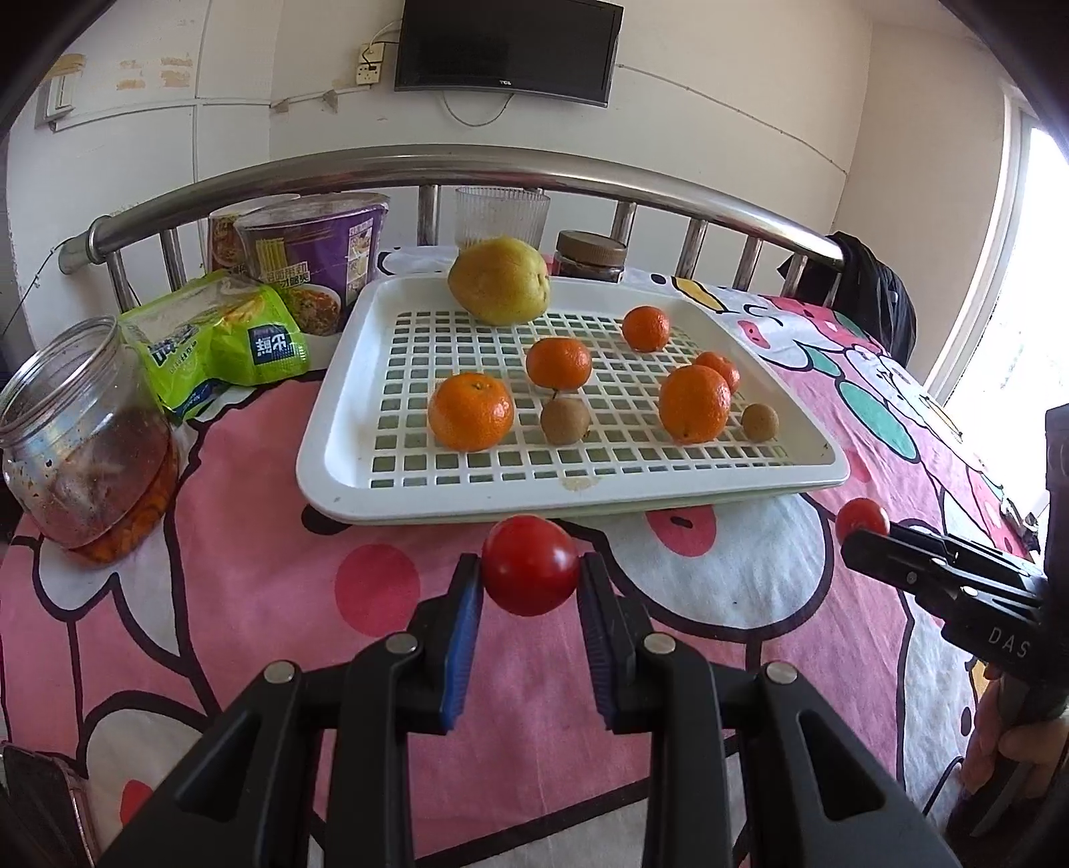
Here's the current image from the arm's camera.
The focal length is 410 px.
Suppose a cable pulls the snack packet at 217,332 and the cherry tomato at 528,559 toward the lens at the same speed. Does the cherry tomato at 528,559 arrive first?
Yes
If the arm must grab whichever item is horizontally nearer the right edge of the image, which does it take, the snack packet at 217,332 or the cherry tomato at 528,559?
The cherry tomato
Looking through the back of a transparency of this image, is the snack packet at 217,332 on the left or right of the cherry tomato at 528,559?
Right
